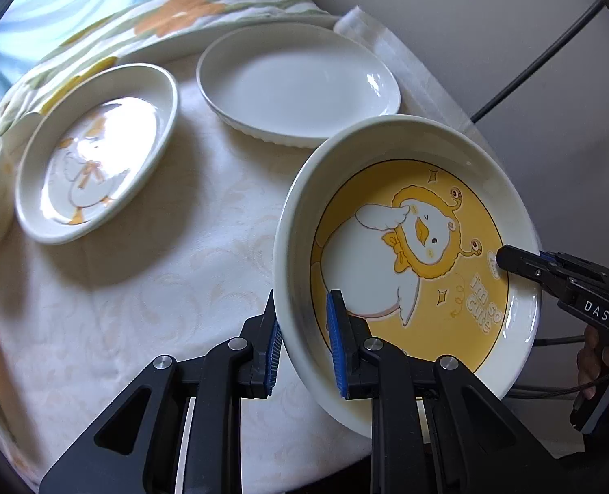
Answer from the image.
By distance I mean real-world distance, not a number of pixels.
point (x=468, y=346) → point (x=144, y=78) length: 344mm
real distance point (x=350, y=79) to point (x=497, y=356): 293mm
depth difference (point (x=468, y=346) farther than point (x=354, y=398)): 64mm
